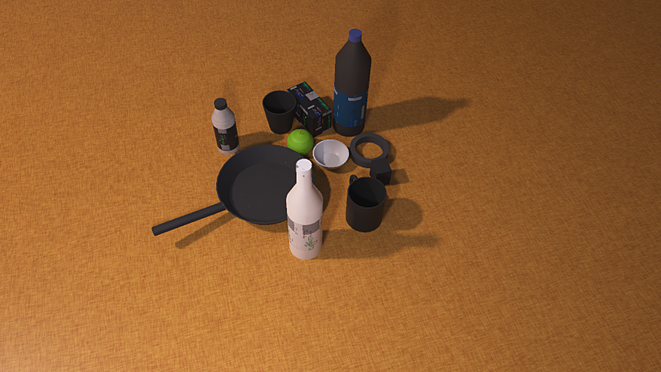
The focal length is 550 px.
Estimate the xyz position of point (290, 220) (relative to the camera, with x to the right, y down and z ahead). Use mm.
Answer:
(-85, 72, 1156)

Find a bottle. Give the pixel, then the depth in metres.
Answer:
[225,128], 1.361 metres

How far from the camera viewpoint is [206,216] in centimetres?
127.9

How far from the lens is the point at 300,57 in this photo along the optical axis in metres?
1.676

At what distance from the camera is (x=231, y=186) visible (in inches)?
54.19

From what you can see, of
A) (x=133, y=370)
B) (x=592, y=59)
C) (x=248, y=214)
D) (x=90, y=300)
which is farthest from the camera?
(x=592, y=59)

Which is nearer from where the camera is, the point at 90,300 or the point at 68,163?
the point at 90,300

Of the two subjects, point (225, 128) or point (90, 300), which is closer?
point (90, 300)

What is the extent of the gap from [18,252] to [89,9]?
0.904 m

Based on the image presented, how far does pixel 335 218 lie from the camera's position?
1331 mm

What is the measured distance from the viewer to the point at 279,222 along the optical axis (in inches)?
51.42

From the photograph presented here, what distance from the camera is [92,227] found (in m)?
1.300

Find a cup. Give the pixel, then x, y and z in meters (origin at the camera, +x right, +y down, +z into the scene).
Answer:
(279, 105), at (-0.137, -0.217, 1.492)

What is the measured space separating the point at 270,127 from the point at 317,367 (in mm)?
656

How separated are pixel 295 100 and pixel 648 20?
4.118 ft

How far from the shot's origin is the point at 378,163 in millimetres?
1366

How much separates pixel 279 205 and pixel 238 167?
153 millimetres

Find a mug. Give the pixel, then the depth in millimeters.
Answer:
(365, 197), 1344 millimeters

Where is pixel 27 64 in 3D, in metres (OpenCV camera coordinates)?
(-0.897, -0.359, 1.627)

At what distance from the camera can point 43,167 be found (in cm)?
140.3
